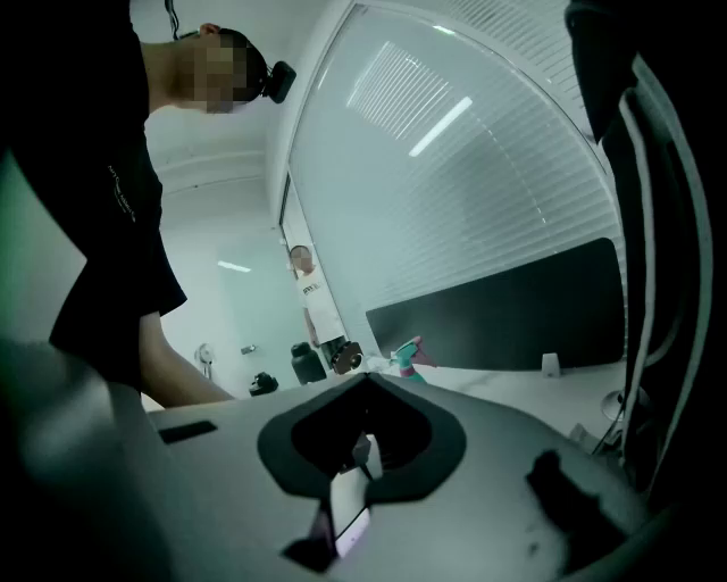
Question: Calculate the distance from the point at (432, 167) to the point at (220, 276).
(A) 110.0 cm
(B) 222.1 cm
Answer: B

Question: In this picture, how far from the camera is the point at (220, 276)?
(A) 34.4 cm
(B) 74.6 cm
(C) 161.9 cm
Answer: C

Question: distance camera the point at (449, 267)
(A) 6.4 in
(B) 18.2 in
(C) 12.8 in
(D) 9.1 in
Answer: B

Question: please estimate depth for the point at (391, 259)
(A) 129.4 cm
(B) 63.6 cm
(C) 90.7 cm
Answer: B

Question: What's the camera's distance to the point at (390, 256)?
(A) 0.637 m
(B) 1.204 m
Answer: A

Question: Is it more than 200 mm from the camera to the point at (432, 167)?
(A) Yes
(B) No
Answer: A

